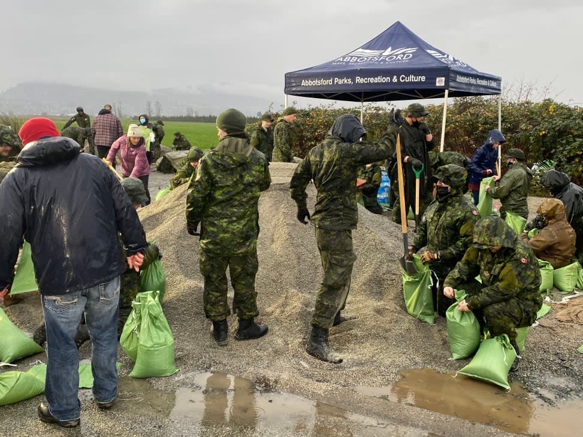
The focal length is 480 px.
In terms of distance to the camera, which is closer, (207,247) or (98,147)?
(207,247)

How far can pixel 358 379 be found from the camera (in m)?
3.60

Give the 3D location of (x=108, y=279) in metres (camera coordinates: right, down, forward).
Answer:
(-1.07, 0.36, 2.84)

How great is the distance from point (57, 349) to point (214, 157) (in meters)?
1.72

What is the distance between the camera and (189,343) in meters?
4.05

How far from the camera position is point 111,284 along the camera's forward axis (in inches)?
114

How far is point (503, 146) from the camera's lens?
38.7 ft

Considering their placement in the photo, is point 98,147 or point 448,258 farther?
point 98,147

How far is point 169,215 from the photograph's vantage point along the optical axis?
22.3 ft

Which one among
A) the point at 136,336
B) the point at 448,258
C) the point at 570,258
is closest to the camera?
the point at 136,336

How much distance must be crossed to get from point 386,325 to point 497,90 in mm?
6045

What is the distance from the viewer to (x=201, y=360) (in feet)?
12.4

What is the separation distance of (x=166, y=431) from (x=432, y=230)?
2.89m

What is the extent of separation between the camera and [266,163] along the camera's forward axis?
3999 mm

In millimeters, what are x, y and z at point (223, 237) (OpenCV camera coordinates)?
(-535, 148, 3814)

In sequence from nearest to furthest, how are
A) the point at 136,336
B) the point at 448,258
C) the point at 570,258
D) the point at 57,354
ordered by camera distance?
the point at 57,354 < the point at 136,336 < the point at 448,258 < the point at 570,258

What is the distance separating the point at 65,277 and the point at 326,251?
80.5 inches

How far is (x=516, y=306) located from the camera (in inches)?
143

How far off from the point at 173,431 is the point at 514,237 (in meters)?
2.78

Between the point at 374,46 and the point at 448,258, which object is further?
the point at 374,46

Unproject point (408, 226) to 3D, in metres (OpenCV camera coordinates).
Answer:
(1.85, 0.13, 7.56)

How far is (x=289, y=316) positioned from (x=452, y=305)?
59.7 inches

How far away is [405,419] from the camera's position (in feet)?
10.2
